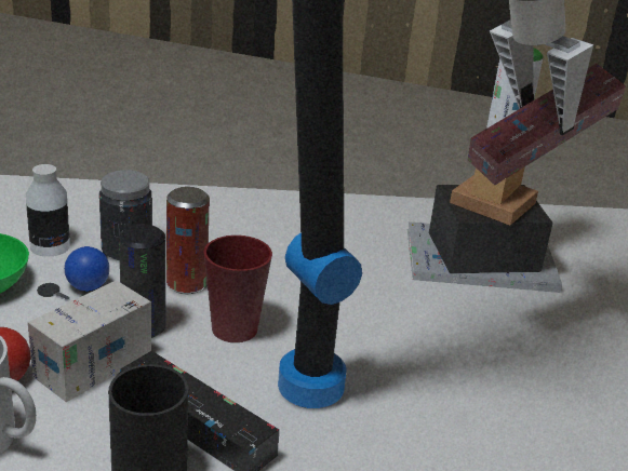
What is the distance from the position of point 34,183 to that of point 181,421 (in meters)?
0.483

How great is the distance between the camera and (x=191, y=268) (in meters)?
1.179

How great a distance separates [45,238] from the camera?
1.238 meters

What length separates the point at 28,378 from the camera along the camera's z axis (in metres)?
1.034

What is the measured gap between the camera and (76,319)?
1009 mm

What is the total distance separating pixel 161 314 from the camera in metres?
1.107

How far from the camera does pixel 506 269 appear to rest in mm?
1283

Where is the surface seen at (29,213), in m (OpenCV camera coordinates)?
(-0.376, -0.029, 1.227)

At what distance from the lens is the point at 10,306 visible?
3.768ft

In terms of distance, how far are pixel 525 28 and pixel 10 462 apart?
0.683 m

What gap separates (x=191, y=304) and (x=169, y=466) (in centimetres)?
32.3

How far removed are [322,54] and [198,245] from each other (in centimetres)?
41.7

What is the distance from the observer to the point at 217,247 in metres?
1.115

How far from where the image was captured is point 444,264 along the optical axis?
129.1cm

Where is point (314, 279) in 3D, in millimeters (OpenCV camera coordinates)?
(0, 44, 939)

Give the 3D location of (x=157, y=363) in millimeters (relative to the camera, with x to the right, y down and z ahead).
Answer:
(-172, 140, 1015)

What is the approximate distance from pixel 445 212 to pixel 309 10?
544 mm
